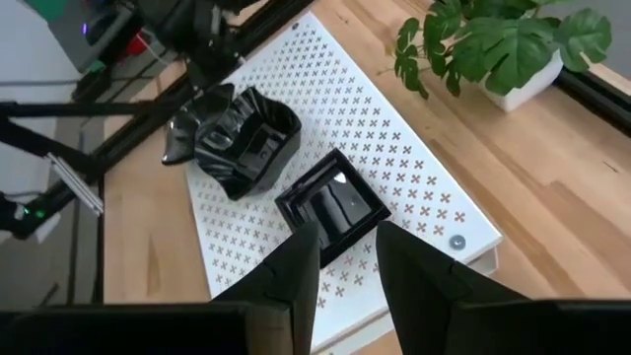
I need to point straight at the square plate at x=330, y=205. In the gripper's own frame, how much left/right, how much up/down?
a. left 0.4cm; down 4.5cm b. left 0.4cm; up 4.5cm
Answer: a
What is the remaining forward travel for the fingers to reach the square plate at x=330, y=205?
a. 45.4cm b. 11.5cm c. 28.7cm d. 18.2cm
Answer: b
